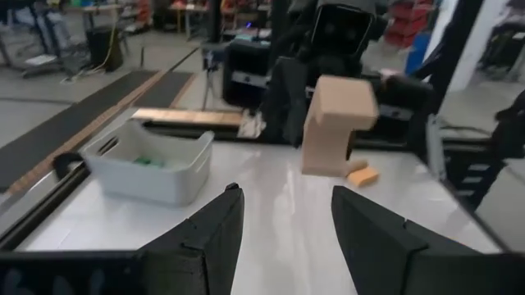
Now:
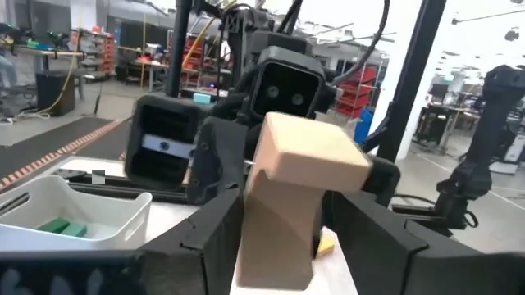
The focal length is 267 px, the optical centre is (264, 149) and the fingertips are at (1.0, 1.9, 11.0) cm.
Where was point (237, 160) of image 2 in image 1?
[300, 90]
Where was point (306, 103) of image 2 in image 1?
[358, 38]
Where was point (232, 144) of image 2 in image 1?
[296, 81]
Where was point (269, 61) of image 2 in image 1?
[325, 4]
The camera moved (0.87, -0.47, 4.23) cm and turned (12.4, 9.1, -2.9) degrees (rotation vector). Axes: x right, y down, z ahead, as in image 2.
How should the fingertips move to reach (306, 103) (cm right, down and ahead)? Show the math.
Match in image 1: (358, 38)
Lens distortion: small
Without the rotation = (358, 38) rotated by (-12.4, -9.1, 2.9) degrees = (312, 108)
Parallax in x = 312 - 306 = 6 px, too small to triangulate
Depth: about 19.4 cm
Right of the camera = (x - centre x) * depth / focal length = (306 - 264) * 19.4 / 267 = 3.1 cm
Down from the camera = (y - centre y) * depth / focal length = (103 - 149) * 19.4 / 267 = -3.3 cm
Offset = (right, down, depth) - fingertips = (3.1, -3.3, 19.4) - (1.0, 1.9, 11.0) = (2.1, -5.2, 8.4) cm
Would the fingertips close on that exact spot? no
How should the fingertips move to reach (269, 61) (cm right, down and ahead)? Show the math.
Match in image 1: (325, 4)
Lens distortion: small, but the parallax is too slight for a reliable depth
Depth: about 18.0 cm
Right of the camera = (x - centre x) * depth / focal length = (269 - 264) * 18.0 / 267 = 0.3 cm
Down from the camera = (y - centre y) * depth / focal length = (61 - 149) * 18.0 / 267 = -5.9 cm
Offset = (right, down, depth) - fingertips = (0.3, -5.9, 18.0) - (1.0, 1.9, 11.0) = (-0.7, -7.8, 7.0) cm
Would the fingertips close on that exact spot? no
